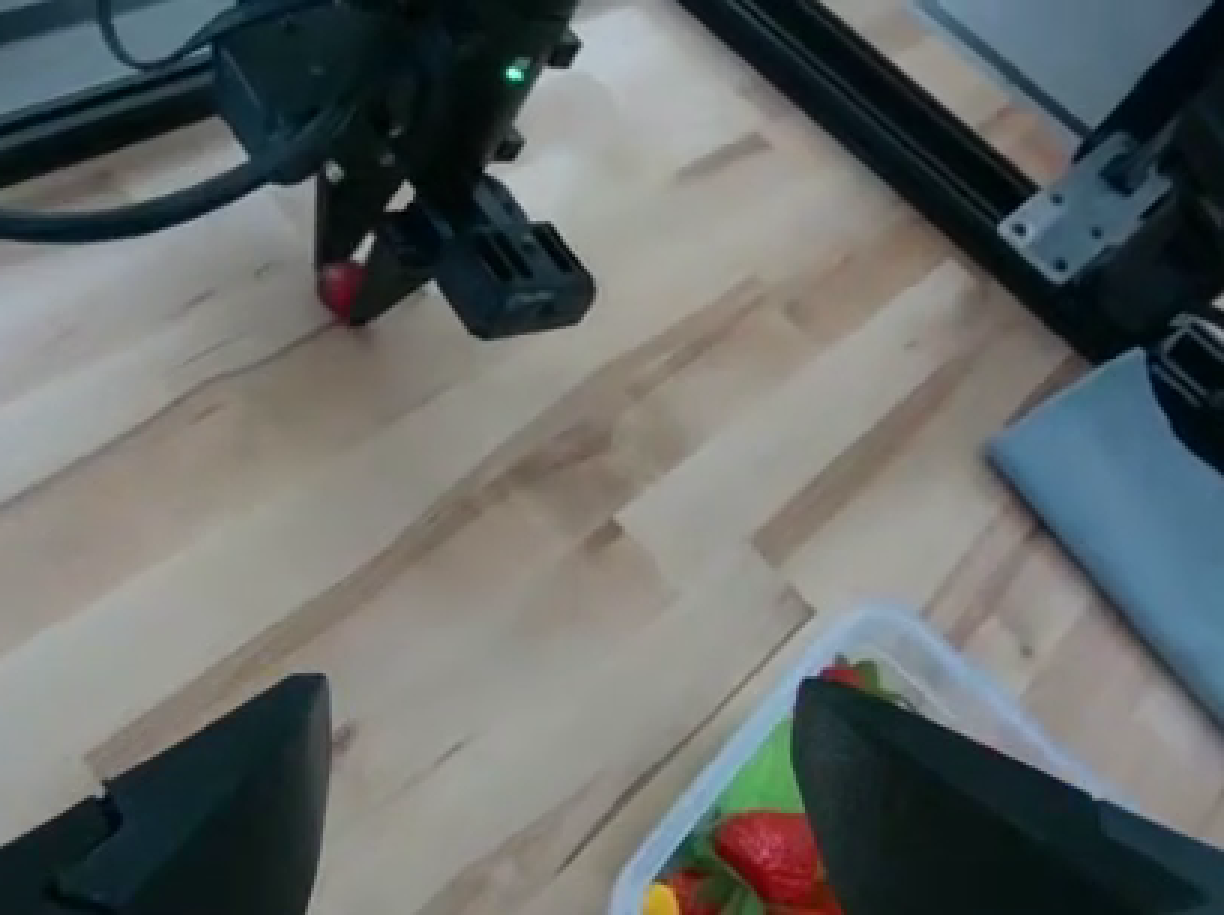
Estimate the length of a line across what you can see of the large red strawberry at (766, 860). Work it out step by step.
True size ≈ 2.6 cm
Edge pixels: (766, 811), (766, 898)
Size in pixels = 898 − 811 = 87 px
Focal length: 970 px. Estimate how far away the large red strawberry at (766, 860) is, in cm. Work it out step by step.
Depth = focal length × true size ÷ size in pixels = 970 × 2.6 ÷ 87 = 29.0 cm
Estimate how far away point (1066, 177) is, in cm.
59.4
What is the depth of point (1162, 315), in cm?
52.3
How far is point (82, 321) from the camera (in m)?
0.389
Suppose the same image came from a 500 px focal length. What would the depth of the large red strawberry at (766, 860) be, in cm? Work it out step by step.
Depth = focal length × true size ÷ size in pixels = 500 × 2.6 ÷ 87 = 14.9 cm
